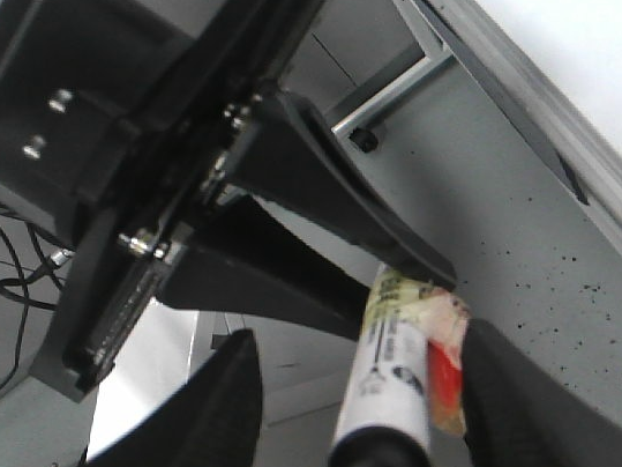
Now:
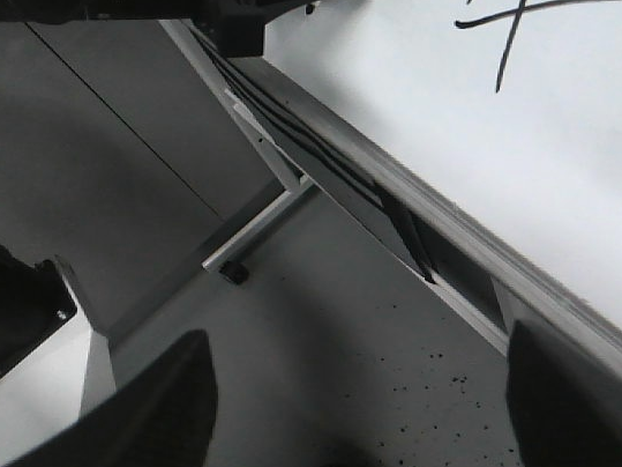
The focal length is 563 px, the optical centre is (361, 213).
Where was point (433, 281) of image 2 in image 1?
[586, 202]
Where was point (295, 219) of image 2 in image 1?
[432, 88]
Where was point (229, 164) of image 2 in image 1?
[366, 25]
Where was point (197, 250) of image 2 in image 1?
[328, 114]
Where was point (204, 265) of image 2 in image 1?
[334, 130]
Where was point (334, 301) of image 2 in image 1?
[463, 184]
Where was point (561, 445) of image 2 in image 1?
on the gripper
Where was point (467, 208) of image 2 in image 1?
out of view
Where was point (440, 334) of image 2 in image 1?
[577, 236]
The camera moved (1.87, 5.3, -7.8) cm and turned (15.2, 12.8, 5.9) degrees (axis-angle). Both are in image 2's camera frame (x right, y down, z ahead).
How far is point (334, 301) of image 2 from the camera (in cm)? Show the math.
In image 1: (463, 184)
Lens distortion: small
Without the rotation = (463, 184) rotated by (-15.2, -12.8, -5.9) degrees = (341, 331)
Disparity in y = 331 − 301 = 30 px
Pixels from centre = 331 − 213 = 118 px
Depth = (focal length × move down − pixels from centre × move ahead) ÷ disparity = (563 × 5.3 − 118 × (-7.8)) ÷ 30 = (2983.9 − (-920.4)) ÷ 30 = 3904.3 ÷ 30 = 130.1 cm
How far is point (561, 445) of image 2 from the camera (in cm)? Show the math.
In image 1: it moves with the camera, so can't triangulate
Depth ≈ 8.9 cm
